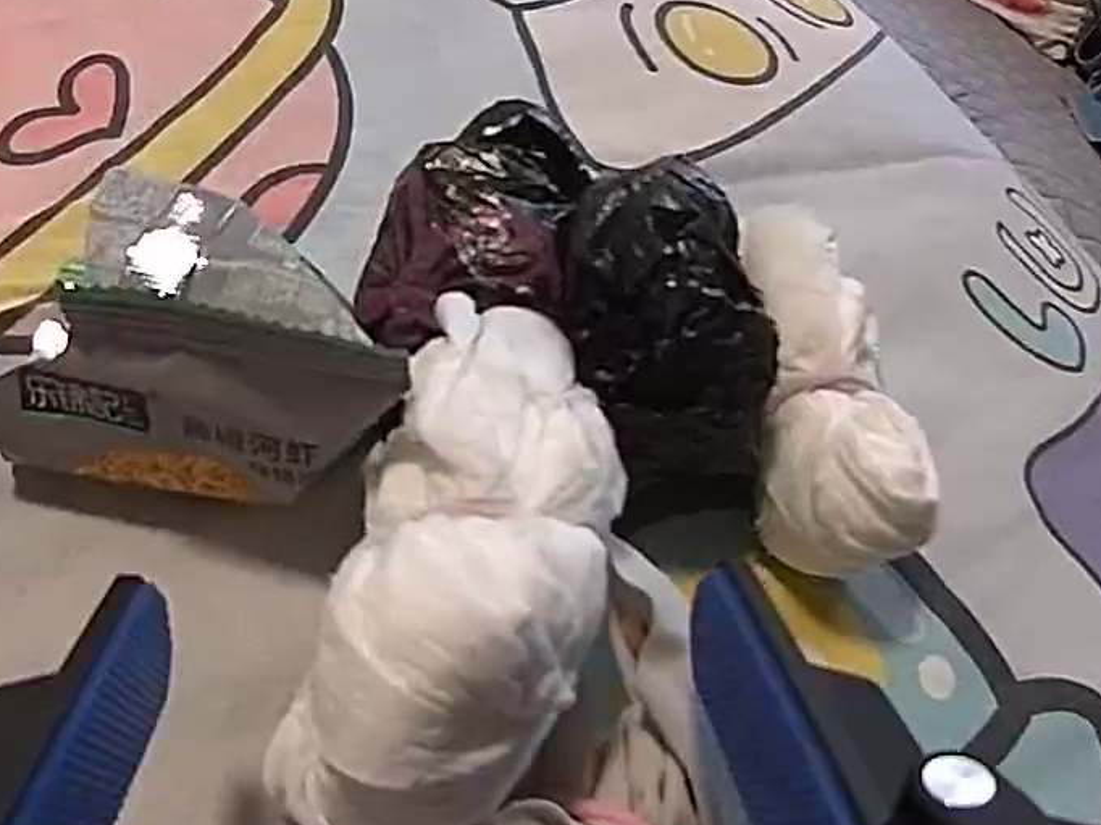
**Would a gripper starting at the right edge of the image have less or more risk of hitting the foil pouch than one at the left edge?**
less

**Is the foil pouch closer to the right or left edge of the photo?**
left

